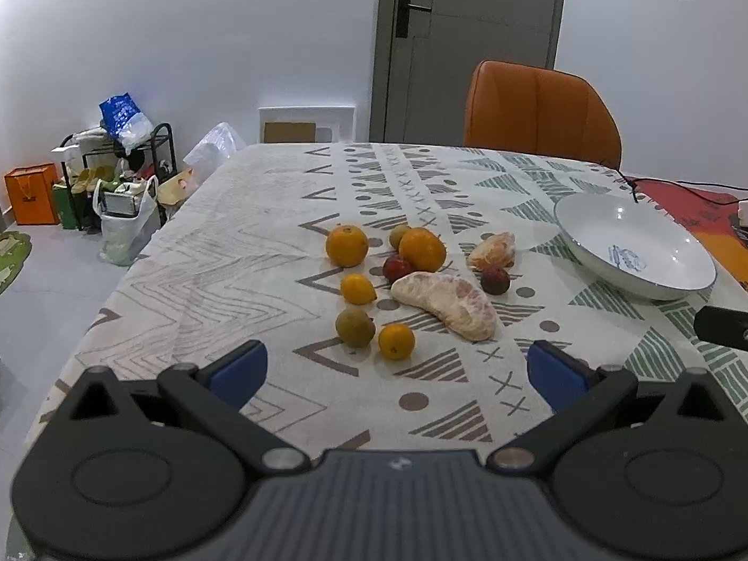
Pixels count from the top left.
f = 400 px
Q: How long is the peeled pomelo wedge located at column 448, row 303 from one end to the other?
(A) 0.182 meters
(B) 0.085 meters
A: B
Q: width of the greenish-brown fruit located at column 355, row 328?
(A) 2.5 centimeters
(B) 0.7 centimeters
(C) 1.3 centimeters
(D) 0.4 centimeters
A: A
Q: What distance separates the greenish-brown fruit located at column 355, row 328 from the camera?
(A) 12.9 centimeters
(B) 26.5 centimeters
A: B
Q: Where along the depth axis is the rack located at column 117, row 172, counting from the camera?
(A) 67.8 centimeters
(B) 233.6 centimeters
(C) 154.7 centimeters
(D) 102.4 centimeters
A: C
